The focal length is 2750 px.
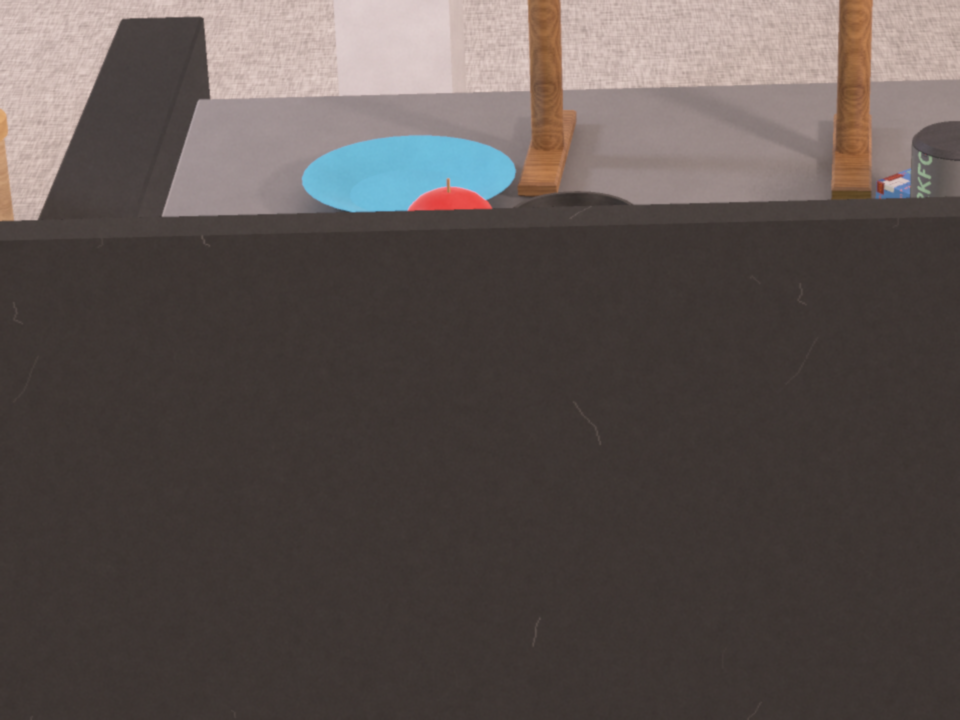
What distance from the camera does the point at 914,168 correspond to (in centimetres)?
186.1

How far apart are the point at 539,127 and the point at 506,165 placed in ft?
0.167

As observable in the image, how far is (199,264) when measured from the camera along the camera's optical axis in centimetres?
107.5

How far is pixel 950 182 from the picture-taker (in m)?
1.840

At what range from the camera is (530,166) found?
83.93 inches

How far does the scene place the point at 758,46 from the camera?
4297 mm

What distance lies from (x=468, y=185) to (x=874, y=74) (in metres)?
2.149

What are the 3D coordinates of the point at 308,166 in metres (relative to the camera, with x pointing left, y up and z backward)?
(0.133, 0.150, -2.133)

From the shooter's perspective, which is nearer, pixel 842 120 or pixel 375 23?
pixel 842 120

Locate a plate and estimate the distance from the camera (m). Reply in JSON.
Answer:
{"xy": [404, 172], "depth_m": 2.154}

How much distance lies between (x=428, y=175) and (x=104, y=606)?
103.9 cm

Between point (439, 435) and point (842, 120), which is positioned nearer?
point (439, 435)

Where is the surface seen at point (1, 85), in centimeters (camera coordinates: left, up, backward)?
(74.1, 42.5, -425.7)

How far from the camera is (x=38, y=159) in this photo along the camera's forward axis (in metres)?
3.968

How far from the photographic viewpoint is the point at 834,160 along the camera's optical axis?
6.962 ft

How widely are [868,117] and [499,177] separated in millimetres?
289

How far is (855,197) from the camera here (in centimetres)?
207.2

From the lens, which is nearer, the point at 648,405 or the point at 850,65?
the point at 648,405
